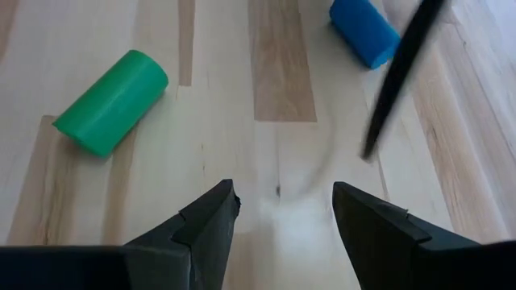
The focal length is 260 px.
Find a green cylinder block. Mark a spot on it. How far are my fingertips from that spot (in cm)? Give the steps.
Where the fingertips would meet: pixel (286, 191), depth ≈ 10.9 cm
Green cylinder block: pixel (113, 101), depth ≈ 14.3 cm
Ahead = object depth - fingertip depth = 14.3 - 10.9 = 3.4 cm
Right of the fingertips ≈ -9.1 cm
Down from the fingertips ≈ -4.3 cm
Distance = √(ahead² + right² + down²) = √(3.4² + (-9.1)² + (-4.3)²) = 10.6 cm
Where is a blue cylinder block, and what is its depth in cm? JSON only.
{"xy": [363, 30], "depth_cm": 20.4}
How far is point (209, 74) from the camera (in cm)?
19.0
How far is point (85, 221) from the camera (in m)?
0.141
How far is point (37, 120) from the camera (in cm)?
15.6
